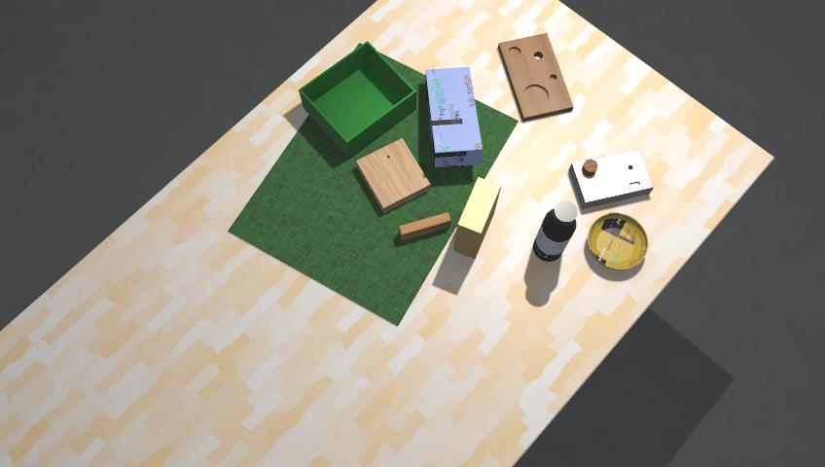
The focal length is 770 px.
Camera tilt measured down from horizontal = 70 degrees
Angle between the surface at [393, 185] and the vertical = 90 degrees
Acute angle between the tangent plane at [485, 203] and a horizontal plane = 1 degree
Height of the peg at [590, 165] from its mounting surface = 14 mm
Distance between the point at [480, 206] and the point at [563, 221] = 114 mm
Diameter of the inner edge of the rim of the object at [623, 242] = 84 mm
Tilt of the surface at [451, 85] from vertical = 77 degrees
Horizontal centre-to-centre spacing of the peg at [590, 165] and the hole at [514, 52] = 234 mm
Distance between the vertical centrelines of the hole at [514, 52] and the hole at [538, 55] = 38 mm
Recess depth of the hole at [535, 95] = 5 mm
